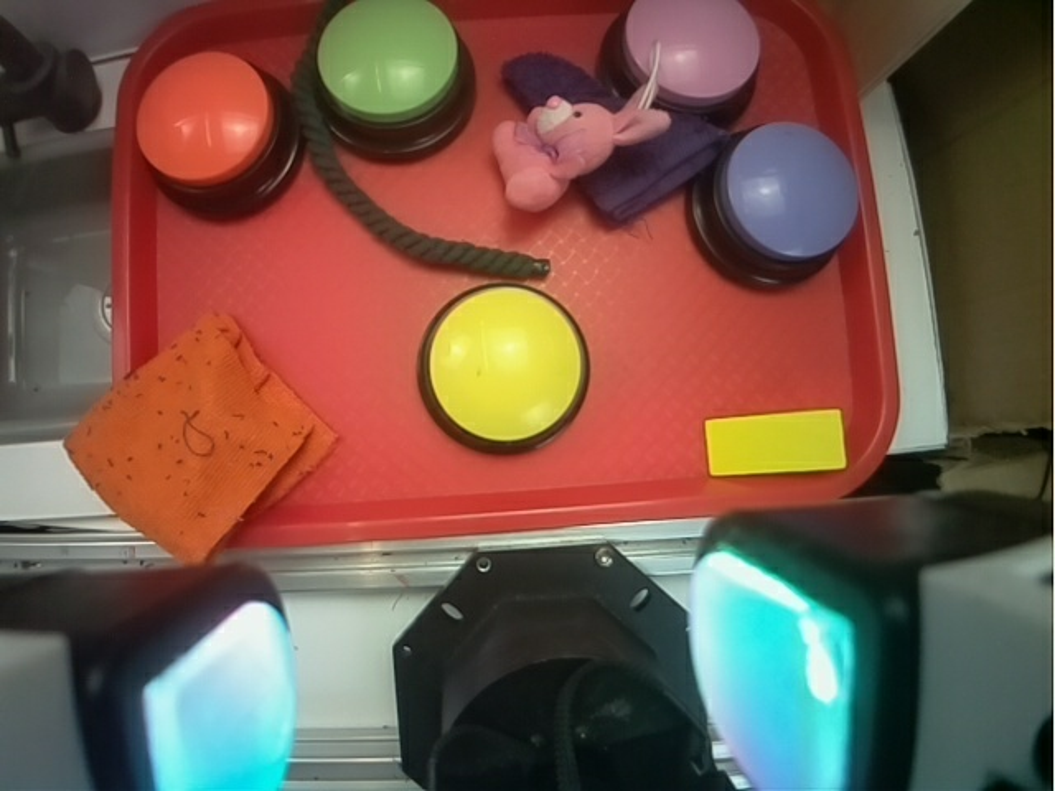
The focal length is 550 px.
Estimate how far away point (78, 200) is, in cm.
28.9
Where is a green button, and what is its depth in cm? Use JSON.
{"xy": [391, 58], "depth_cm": 25.8}
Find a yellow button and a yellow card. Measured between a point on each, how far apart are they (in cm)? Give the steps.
Yellow button: pixel (503, 366), depth ≈ 25.3 cm
Yellow card: pixel (777, 444), depth ≈ 27.8 cm
Difference in the image plane ≈ 14.7 cm
Depth difference = 27.8 - 25.3 = 2.5 cm
Straight-line distance = sqrt(difference in the image plane^2 + depth difference^2) = sqrt(14.7^2 + 2.5^2) = 14.9 cm
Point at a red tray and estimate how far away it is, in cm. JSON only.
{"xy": [660, 379], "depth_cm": 28.7}
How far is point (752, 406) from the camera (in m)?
0.288
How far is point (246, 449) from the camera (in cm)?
25.2
